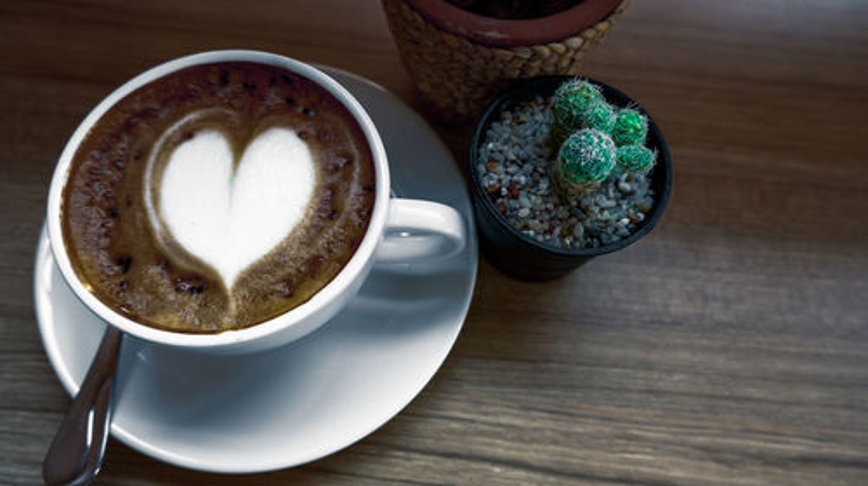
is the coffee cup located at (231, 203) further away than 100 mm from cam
Yes.
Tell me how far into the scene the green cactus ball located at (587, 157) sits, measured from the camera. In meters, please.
0.248
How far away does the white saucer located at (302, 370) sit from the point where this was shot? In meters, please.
0.273
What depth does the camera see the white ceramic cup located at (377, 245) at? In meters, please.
0.245
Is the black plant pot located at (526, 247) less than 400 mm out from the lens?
Yes.
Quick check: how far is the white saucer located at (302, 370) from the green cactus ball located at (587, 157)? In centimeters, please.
11.5
